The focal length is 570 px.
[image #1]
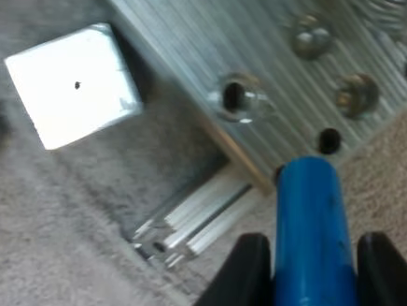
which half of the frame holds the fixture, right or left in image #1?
Right
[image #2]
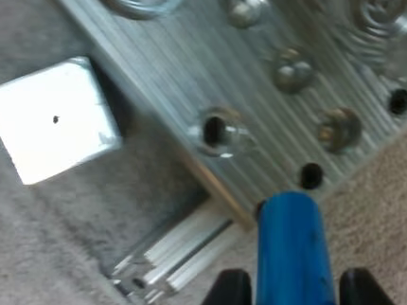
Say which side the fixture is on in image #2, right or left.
Right
